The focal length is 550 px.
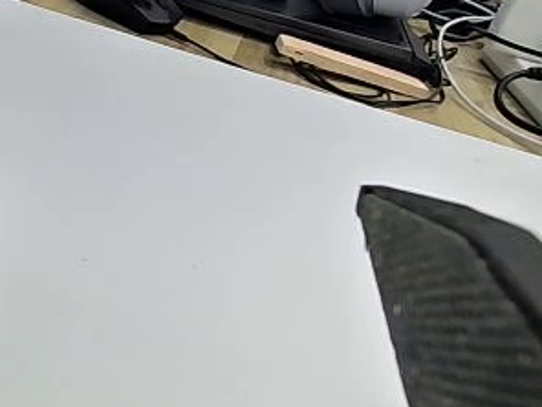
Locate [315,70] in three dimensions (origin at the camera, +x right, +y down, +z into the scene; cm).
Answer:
(3.7, -11.4, 48.3)

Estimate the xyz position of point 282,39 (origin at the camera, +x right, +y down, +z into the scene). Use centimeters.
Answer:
(0.9, -13.8, 47.0)

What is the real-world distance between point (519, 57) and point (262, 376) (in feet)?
1.591

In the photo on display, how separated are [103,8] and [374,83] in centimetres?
23.9

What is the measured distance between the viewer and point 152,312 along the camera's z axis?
8.06 inches

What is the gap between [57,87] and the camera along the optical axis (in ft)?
1.063

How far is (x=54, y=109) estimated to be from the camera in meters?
0.300

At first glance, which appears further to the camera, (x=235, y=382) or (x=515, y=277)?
(x=235, y=382)

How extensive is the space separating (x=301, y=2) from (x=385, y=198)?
0.501 meters

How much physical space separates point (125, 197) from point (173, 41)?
0.246 meters

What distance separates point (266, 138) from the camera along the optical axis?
0.347 m

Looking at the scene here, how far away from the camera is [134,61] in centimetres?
38.7

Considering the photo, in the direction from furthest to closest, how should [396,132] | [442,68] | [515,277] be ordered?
[442,68] → [396,132] → [515,277]

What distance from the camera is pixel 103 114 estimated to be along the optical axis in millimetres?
313

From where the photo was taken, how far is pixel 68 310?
19.2 centimetres

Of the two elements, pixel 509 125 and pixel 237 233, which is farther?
pixel 509 125

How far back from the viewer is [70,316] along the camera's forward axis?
0.190 metres

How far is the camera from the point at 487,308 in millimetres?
69

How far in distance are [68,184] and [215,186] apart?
7.6cm

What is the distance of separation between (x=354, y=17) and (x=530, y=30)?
0.156 metres

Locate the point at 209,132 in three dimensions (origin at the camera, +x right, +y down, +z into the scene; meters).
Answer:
(-0.037, -0.043, 0.331)

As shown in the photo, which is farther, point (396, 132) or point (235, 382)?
point (396, 132)

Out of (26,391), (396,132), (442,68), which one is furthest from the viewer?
(442,68)
